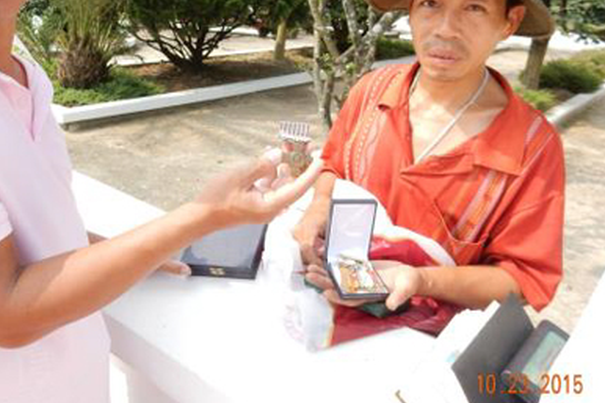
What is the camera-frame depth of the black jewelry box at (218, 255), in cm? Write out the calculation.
Edges: (182, 253), (262, 257)
Actual size across the view ≈ 19.7 cm
Size in the image = √((262 - 182)² + (257 - 253)²) = 80 px
Focal length ≈ 600 px
Depth = focal length · actual size / size in the image = 600 · 19.7 / 80 = 147.8 cm
